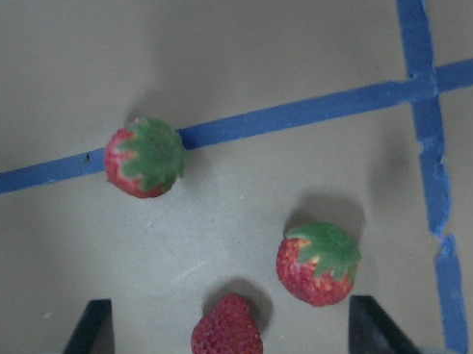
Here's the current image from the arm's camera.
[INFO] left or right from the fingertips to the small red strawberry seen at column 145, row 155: left
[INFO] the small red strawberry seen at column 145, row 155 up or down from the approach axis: up
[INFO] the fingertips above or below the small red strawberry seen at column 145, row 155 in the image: below
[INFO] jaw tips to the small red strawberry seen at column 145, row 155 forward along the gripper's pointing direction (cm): 0.8
